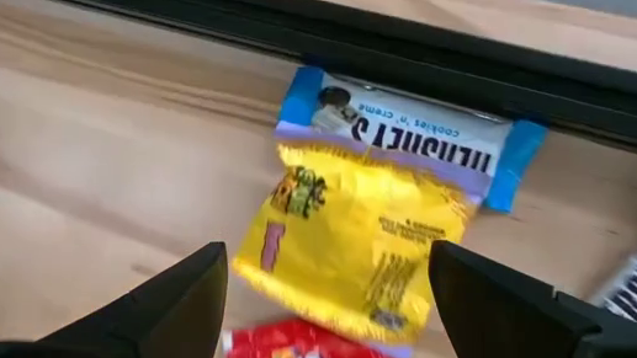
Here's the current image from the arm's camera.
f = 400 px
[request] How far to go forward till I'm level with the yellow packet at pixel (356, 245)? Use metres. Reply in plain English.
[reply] Depth-wise, along the approach, the yellow packet at pixel (356, 245) lies in front of the fingers by 0.032 m.
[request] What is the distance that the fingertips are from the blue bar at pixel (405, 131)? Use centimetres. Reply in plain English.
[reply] The straight-line distance between the gripper tips and the blue bar at pixel (405, 131) is 6.2 cm.
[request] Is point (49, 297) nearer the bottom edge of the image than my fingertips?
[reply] Yes.
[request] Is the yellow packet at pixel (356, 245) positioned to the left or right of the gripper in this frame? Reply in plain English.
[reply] Relative to the end effector, the yellow packet at pixel (356, 245) falls on the right.
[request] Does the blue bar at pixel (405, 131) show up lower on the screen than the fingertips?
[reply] No.
